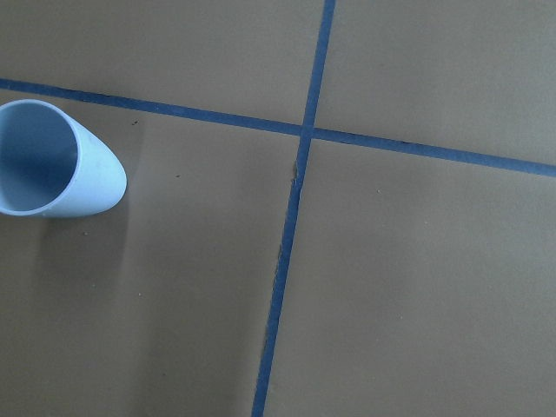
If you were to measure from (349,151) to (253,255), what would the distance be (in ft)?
0.422

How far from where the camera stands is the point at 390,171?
36.2cm

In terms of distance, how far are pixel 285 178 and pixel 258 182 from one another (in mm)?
25

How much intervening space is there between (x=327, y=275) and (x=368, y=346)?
0.070 meters

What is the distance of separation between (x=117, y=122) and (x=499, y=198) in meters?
0.355

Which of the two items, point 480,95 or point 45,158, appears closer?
point 45,158

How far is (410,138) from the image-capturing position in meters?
0.364

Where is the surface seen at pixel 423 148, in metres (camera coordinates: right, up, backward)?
(0.130, 0.053, -0.362)

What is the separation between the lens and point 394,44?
14.61 inches

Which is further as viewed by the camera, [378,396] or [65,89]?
[65,89]

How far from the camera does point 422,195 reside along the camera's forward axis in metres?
0.359

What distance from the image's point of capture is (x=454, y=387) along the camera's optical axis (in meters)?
0.345

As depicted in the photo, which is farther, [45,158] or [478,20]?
[478,20]

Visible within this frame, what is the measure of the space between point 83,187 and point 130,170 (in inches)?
3.67

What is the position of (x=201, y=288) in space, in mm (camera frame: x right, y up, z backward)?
(-70, -73, -360)

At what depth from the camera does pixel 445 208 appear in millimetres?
358

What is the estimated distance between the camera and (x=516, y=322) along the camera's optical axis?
34.7 cm

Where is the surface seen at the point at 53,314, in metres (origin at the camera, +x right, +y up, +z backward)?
(-0.204, -0.098, -0.363)

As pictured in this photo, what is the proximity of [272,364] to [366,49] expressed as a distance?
0.975 feet

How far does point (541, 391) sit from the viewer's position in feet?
1.122

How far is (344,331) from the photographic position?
13.87 inches
